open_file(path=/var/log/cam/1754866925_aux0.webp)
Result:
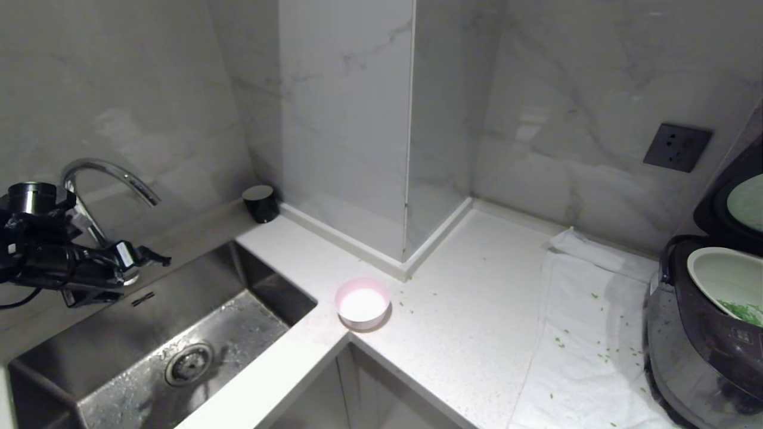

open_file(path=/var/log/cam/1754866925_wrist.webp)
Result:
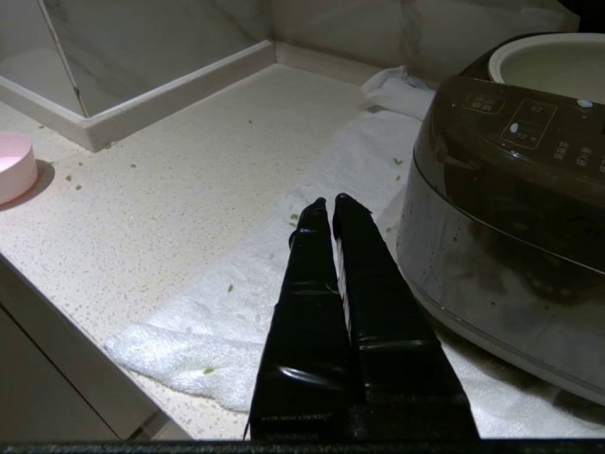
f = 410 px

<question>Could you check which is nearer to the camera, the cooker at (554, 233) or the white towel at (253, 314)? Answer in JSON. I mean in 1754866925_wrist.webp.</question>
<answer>{"value": "cooker"}</answer>
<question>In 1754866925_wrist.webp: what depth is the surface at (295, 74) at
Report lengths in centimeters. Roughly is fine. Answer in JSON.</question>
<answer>{"value_cm": 77}</answer>
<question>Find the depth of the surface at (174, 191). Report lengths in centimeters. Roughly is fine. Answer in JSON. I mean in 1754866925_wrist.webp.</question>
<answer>{"value_cm": 51}</answer>
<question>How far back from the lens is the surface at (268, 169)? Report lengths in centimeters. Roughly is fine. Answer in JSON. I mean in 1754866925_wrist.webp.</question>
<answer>{"value_cm": 54}</answer>
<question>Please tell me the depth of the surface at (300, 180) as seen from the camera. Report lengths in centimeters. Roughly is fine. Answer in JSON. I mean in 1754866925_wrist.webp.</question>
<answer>{"value_cm": 52}</answer>
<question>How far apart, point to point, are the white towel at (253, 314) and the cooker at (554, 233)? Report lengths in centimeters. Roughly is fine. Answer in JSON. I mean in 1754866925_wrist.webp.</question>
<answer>{"value_cm": 25}</answer>
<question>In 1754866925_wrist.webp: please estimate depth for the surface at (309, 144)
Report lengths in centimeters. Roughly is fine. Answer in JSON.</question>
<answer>{"value_cm": 58}</answer>
